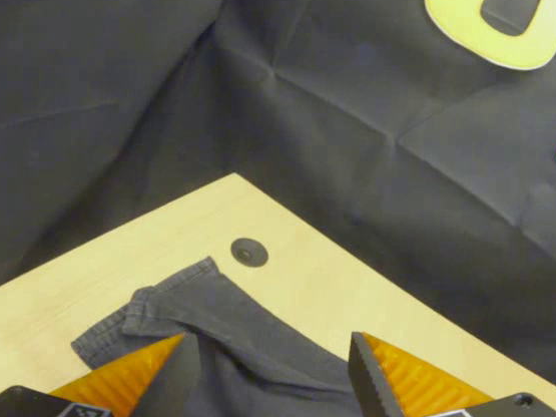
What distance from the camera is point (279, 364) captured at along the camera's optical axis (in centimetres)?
32.0

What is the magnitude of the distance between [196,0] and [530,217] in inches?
44.90

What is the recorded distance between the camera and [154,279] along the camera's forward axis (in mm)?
361

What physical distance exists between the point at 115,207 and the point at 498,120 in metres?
1.357

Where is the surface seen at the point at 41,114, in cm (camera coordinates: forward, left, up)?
(63.5, 62.7, 27.9)

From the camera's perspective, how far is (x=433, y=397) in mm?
78

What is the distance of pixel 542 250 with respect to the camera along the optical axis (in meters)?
0.477

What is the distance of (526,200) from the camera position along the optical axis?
0.485m

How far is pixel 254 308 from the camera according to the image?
14.93 inches

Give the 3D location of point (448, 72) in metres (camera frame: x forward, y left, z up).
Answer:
(0.518, -0.342, 0.309)

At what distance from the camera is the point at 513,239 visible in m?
0.514

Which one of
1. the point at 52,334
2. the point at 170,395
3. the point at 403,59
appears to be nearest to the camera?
the point at 170,395

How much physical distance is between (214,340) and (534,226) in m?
0.617

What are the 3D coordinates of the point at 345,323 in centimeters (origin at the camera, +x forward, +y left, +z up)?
(41.2, -9.4, -18.3)

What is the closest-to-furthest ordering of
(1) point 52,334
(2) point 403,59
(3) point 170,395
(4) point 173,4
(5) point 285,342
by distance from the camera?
(3) point 170,395, (1) point 52,334, (5) point 285,342, (2) point 403,59, (4) point 173,4

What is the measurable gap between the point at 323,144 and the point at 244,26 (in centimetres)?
51.9

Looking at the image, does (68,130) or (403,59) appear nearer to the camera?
(403,59)

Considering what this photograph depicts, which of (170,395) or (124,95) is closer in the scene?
(170,395)

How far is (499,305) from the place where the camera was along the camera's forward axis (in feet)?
1.814

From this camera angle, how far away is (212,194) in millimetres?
557

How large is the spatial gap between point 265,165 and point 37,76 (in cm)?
68.5

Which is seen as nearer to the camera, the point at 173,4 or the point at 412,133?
the point at 412,133

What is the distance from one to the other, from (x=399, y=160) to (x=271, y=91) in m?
0.413
